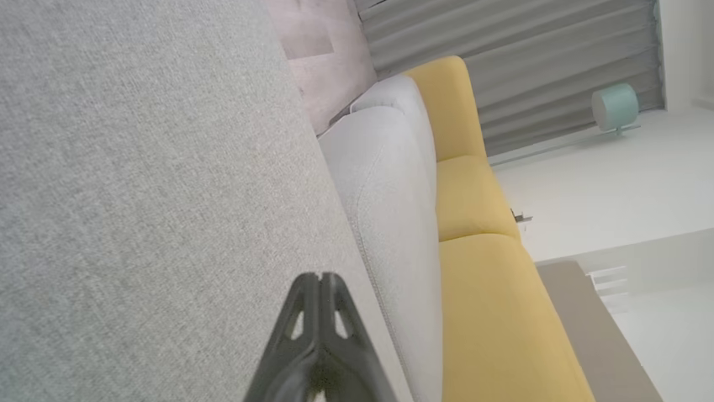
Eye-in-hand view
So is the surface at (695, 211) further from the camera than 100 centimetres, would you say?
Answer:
Yes
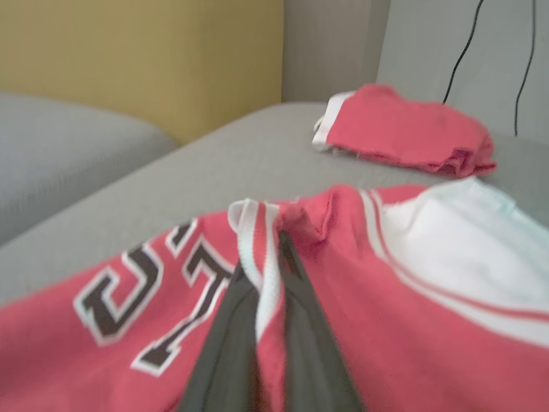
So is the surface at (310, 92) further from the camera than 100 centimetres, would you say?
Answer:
No
